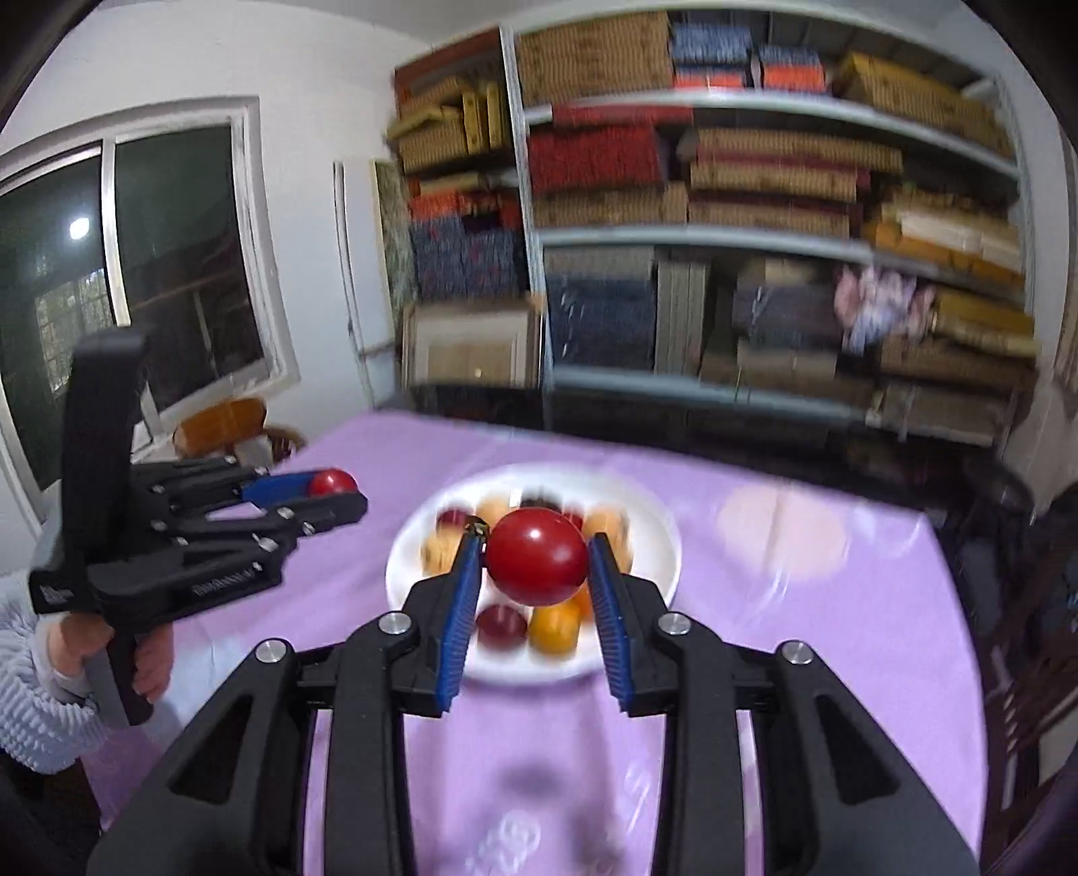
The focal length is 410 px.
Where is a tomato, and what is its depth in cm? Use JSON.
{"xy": [537, 554], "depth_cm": 10.8}
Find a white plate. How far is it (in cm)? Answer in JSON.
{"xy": [653, 530], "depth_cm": 36.3}
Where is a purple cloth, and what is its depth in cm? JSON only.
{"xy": [540, 779], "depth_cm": 19.7}
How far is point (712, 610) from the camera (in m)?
0.298
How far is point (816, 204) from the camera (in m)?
0.865
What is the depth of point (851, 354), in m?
1.014
